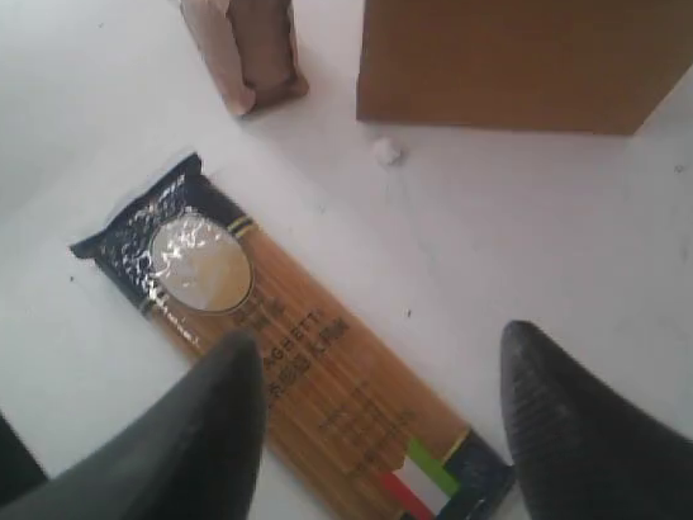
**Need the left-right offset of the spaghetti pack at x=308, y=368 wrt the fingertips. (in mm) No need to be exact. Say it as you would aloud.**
Left: thirty-four millimetres.

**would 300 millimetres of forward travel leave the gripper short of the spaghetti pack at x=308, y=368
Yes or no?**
No.

